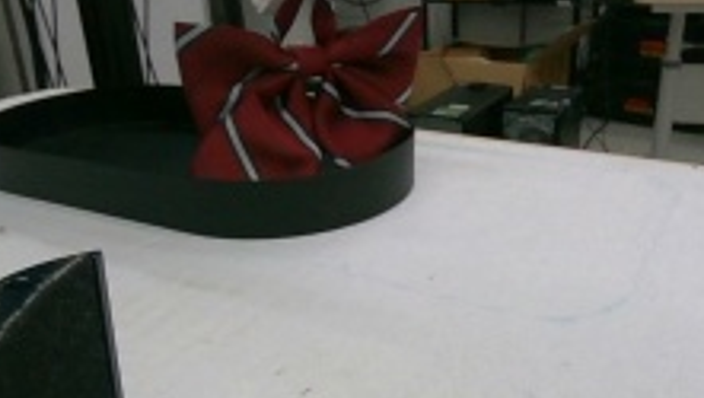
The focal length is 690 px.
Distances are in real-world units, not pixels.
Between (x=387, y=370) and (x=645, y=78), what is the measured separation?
2.79 metres

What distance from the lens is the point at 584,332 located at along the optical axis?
9.48 inches

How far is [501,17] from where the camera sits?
336.1 centimetres

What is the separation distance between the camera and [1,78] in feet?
7.25

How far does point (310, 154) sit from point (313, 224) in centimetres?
3.9

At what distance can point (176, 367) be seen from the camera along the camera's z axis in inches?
9.21

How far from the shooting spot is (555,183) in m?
0.38

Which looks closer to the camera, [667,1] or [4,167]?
[4,167]

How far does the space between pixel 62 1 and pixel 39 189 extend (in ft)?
4.17

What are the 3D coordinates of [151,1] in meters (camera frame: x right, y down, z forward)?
(-0.660, -0.647, 2.349)

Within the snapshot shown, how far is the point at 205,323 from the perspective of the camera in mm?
260

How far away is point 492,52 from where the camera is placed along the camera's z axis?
2.92 meters

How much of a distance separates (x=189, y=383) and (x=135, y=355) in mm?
30

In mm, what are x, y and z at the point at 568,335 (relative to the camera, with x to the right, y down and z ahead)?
(76, 48, 239)

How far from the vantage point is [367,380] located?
0.22 metres

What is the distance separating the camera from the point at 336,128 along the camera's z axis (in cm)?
36.7

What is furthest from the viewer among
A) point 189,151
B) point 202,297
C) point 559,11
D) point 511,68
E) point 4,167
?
point 559,11

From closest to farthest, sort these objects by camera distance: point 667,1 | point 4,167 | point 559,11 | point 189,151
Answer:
point 4,167 → point 189,151 → point 667,1 → point 559,11

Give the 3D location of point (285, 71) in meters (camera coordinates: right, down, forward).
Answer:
(-0.033, -0.063, 0.354)

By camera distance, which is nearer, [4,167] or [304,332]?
[304,332]

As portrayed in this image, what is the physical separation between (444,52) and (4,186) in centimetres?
264.5

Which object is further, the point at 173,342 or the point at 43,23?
the point at 43,23
